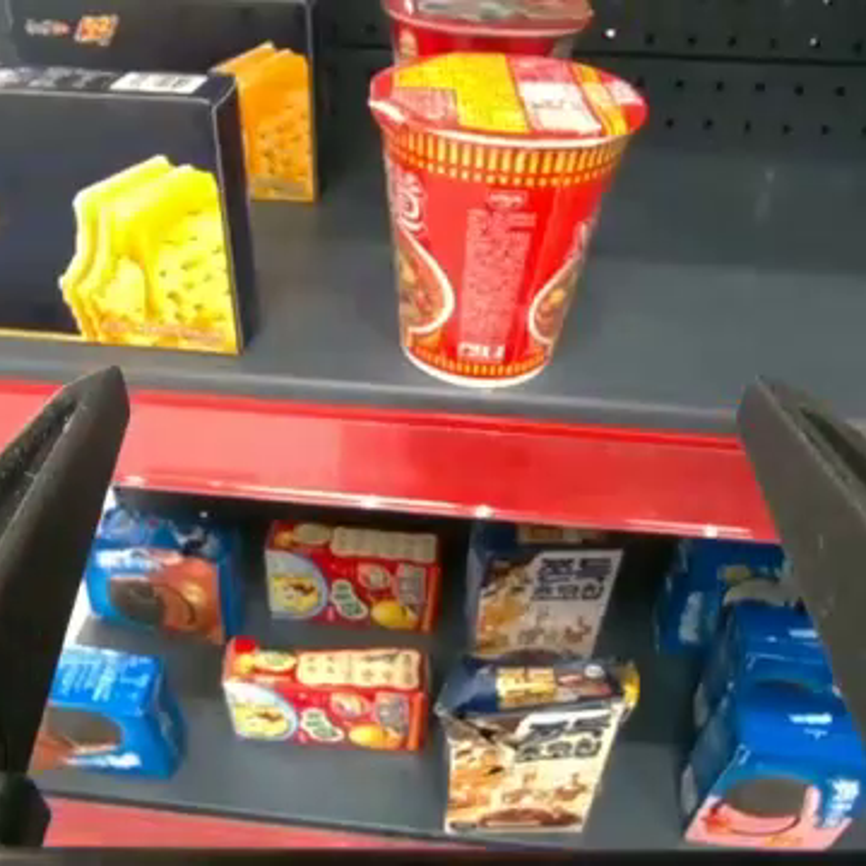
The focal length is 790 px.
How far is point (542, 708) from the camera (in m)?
0.459
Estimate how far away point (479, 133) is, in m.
0.226
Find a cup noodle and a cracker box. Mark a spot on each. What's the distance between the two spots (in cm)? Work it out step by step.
Cup noodle: at (506, 128), depth: about 22.7 cm
Cracker box: at (325, 696), depth: about 53.8 cm
Offset in the image plane: about 27.4 cm
Depth offset = 53.8 - 22.7 = 31.1 cm
Straight-line distance = sqrt(offset in the image plane^2 + depth offset^2) = sqrt(27.4^2 + 31.1^2) = 41.4 cm
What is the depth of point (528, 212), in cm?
24.0
